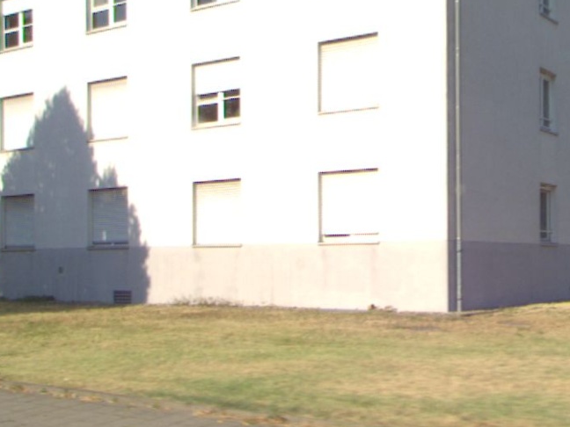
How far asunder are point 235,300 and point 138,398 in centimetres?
1138

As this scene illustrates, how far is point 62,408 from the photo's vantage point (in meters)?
8.65

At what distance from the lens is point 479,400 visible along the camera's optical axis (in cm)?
758

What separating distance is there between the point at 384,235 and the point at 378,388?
9394mm

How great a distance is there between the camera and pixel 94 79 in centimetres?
2343

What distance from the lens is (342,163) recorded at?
18311 mm

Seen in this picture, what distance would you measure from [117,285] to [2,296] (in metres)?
4.27

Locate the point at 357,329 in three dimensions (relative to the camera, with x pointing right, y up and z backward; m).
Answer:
(1.24, -1.90, -14.50)

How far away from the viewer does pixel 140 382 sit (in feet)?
30.7

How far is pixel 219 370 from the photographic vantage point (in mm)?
10058

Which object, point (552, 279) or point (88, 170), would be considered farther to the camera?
point (88, 170)

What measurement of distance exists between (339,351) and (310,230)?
284 inches

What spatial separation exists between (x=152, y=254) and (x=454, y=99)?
883cm

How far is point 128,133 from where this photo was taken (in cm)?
2268

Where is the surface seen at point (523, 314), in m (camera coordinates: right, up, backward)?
(4.85, -1.95, -17.02)

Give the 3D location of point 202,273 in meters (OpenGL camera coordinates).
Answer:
(-1.91, -1.38, -20.78)

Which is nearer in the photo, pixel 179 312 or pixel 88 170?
pixel 179 312

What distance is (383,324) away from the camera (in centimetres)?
1507

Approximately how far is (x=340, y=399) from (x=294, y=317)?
8.72m

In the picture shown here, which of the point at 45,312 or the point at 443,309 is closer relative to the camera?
the point at 443,309

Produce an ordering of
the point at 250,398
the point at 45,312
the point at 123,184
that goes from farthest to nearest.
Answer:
the point at 123,184 → the point at 45,312 → the point at 250,398

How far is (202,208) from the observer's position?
21.0m

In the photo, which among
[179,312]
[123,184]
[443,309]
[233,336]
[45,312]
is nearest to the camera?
[233,336]
